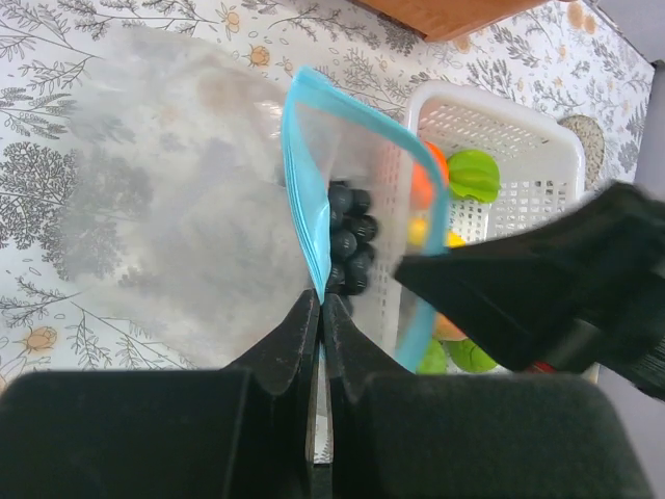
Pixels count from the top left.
| point (482, 206) depth value | 529 millimetres |
| point (630, 169) distance from viewpoint | 713 millimetres |
| farther from camera (point (91, 221) vs point (241, 222)) | point (241, 222) |
| foreground pick, point (661, 292) vs point (566, 112) | point (661, 292) |
| estimated depth of point (110, 37) | 321 millimetres |
